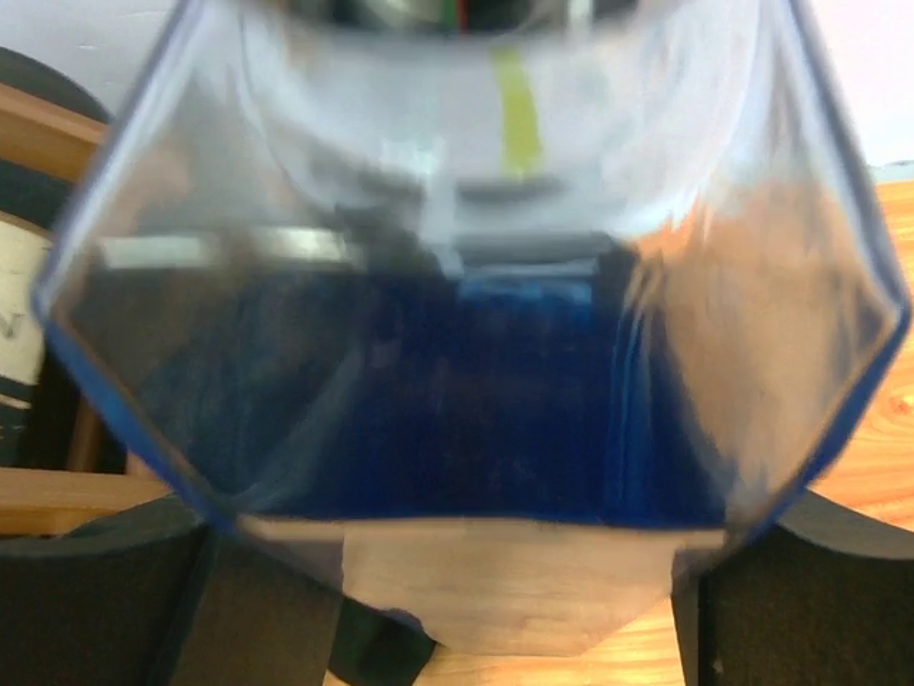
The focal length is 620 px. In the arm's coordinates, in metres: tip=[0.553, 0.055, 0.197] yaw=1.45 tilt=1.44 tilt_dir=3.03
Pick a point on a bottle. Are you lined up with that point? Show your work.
Bottle: at (6, 396)
Going straight down, the gripper lands at: (532, 571)
Gap right in the picture ~ -0.131 m
Gap up in the picture ~ 0.008 m
Picture right, in the arm's axes = (cos(yaw), sin(yaw)) = (cos(1.45), sin(1.45)) = (0.121, 0.993)
Picture up, in the arm's axes = (-sin(yaw), cos(yaw)) = (-0.993, 0.121)
Move = gap right * picture right + gap up * picture up = -0.131 * (0.121, 0.993) + 0.008 * (-0.993, 0.121) = (-0.024, -0.129) m
Target = tip + move = (0.553, 0.055) + (-0.024, -0.129) = (0.529, -0.074) m
Length of the move = sqrt((-0.024)**2 + (-0.129)**2) = 0.131 m
Lined up (within 0.02 m)? 0.131 >= 0.02, so no
